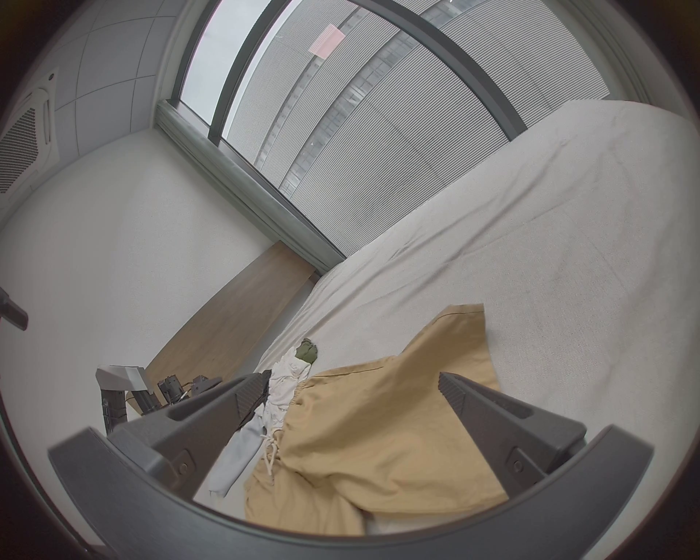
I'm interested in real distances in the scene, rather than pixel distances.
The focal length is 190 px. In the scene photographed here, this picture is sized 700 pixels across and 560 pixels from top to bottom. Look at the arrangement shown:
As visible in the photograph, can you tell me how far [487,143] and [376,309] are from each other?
1.034m

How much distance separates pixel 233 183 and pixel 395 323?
1520 mm

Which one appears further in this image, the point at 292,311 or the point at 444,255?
the point at 292,311

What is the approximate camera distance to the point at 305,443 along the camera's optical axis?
8.23 inches

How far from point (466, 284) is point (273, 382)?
56.2 cm

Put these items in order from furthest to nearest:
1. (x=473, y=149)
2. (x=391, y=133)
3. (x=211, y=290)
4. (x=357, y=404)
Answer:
(x=211, y=290) → (x=391, y=133) → (x=473, y=149) → (x=357, y=404)

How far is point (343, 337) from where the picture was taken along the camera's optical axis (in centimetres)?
50.5

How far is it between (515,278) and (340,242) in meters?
1.296

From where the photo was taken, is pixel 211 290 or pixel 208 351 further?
pixel 211 290

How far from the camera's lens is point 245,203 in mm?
1298

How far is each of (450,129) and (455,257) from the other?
0.868 metres

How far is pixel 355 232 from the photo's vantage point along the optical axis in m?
1.338

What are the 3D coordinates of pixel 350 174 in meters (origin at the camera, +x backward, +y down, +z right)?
(-1.095, -0.668, 0.008)

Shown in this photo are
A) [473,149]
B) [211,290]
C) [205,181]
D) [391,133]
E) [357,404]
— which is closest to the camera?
[357,404]

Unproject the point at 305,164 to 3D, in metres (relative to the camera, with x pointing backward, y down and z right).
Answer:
(-1.156, -0.796, -0.302)

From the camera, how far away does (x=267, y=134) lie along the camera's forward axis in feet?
3.559

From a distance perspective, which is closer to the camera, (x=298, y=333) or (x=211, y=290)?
(x=298, y=333)

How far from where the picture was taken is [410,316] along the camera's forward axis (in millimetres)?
351

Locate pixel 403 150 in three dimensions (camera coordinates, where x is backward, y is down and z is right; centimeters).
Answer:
(-89.4, -72.0, 29.7)

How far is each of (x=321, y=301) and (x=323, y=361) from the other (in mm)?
494

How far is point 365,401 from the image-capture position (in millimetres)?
204

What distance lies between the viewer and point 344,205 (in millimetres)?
1246

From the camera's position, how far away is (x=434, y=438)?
0.149 m
